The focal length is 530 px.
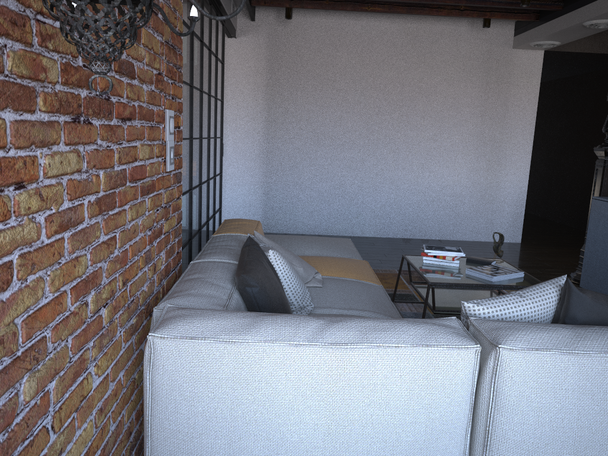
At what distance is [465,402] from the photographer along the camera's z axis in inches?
64.1

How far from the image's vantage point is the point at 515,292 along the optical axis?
78.5 inches

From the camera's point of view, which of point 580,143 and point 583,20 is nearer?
point 583,20

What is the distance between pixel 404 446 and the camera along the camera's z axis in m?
1.60

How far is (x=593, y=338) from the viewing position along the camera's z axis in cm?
169

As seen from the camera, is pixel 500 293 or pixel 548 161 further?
pixel 548 161

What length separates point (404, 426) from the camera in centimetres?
160

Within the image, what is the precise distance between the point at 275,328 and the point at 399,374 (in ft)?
1.33

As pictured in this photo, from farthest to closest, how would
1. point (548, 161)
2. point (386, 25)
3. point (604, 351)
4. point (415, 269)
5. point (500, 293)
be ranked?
1. point (548, 161)
2. point (386, 25)
3. point (500, 293)
4. point (415, 269)
5. point (604, 351)

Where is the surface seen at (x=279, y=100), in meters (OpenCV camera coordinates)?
(-0.30, -1.62, 6.50)

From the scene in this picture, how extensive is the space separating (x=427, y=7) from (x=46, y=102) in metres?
5.42

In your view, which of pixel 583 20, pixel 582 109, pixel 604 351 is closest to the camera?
pixel 604 351

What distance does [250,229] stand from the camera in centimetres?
344

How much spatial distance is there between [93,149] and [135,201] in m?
0.43

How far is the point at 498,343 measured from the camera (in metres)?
1.63

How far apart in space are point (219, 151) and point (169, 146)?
3.27 m

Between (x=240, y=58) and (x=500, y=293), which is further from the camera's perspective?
(x=240, y=58)

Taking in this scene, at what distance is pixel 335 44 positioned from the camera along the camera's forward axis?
640 centimetres

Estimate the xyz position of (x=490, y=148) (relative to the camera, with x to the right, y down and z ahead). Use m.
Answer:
(2.36, -1.05, 6.67)

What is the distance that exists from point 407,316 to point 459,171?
3465 millimetres

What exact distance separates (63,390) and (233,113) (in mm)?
5566

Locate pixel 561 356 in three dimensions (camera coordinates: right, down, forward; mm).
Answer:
(792, 385, 1621)

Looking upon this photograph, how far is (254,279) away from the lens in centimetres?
210
